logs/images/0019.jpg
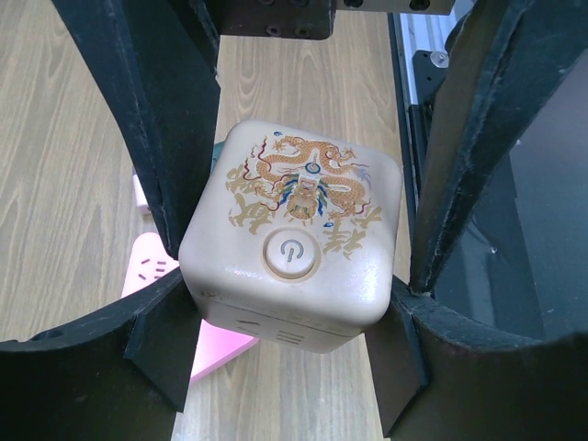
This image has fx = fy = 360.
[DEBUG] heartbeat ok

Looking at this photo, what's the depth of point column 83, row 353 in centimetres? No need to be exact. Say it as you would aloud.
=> six centimetres
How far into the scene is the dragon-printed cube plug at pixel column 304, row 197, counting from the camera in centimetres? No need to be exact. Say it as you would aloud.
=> ten centimetres
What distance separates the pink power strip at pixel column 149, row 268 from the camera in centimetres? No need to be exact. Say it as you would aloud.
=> thirty centimetres
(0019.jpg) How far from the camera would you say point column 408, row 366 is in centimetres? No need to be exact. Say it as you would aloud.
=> eight centimetres
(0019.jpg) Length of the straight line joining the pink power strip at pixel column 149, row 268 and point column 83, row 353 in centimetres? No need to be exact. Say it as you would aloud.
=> twenty-five centimetres
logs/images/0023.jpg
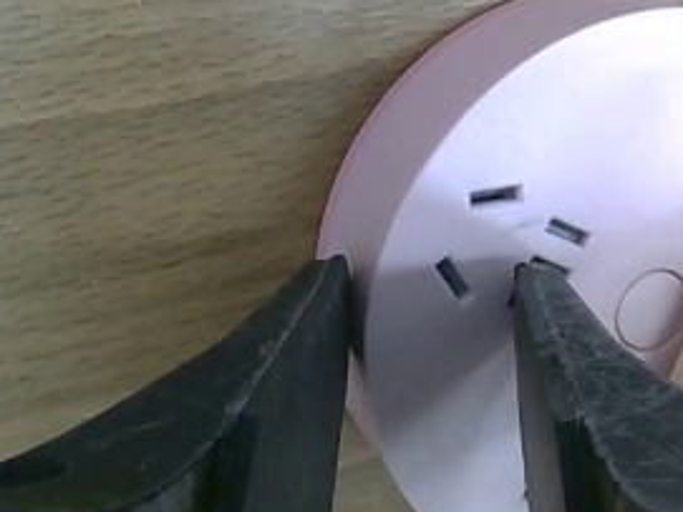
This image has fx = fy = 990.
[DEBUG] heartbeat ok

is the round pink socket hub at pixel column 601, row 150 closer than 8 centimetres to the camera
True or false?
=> false
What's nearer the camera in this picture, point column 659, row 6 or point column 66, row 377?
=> point column 659, row 6
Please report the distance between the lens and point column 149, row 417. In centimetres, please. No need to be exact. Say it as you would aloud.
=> nine centimetres
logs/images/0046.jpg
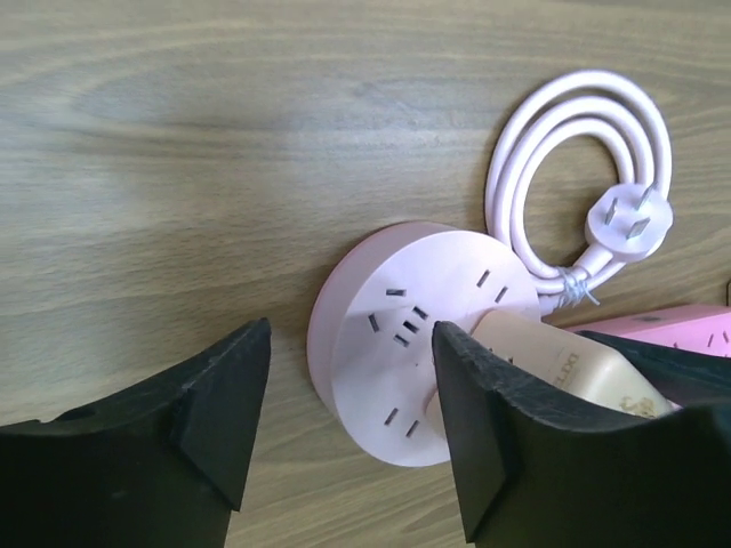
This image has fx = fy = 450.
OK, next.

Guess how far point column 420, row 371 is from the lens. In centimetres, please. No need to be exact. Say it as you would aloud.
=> seventeen centimetres
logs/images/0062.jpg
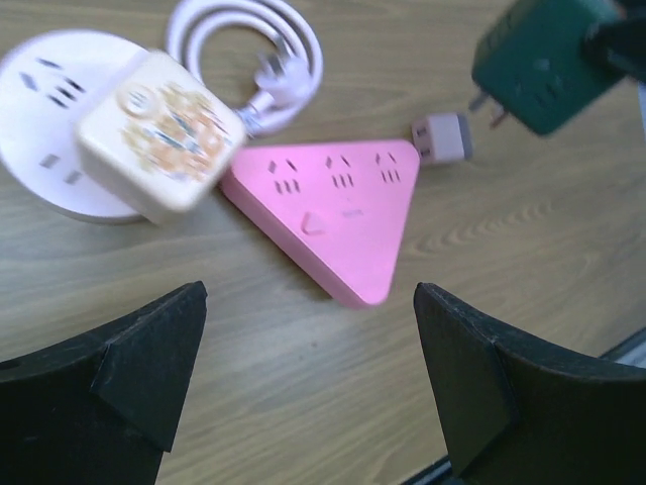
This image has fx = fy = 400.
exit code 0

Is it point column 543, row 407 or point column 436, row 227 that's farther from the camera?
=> point column 436, row 227
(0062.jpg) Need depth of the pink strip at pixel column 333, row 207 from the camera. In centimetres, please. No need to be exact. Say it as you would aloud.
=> twenty-six centimetres
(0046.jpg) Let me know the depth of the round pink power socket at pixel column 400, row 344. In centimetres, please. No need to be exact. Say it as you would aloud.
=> seventeen centimetres
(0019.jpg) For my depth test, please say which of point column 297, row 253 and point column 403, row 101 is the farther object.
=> point column 403, row 101
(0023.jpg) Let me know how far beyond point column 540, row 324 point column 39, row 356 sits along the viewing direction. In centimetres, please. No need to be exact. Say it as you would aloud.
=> five centimetres
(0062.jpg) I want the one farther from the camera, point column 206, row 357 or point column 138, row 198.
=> point column 206, row 357
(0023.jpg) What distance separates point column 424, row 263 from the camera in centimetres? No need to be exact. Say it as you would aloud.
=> fourteen centimetres
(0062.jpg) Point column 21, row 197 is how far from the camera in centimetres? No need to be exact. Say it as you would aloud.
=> twenty-one centimetres
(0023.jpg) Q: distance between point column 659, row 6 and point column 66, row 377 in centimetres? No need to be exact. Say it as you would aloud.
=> eleven centimetres
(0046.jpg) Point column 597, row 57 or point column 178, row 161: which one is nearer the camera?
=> point column 178, row 161
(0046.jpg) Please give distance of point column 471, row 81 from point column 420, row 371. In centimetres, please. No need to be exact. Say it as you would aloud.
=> twelve centimetres
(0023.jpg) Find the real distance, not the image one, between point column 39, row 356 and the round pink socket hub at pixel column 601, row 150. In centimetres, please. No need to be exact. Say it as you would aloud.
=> nine centimetres
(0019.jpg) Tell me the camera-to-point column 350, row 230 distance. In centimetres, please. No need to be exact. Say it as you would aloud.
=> ten centimetres
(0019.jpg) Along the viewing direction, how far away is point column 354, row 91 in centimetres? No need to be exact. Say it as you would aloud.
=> forty-five centimetres
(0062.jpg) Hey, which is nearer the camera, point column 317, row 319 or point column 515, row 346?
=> point column 515, row 346
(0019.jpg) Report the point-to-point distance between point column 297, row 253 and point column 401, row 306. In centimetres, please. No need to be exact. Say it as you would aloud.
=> three centimetres
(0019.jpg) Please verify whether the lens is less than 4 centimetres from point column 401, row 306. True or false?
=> false
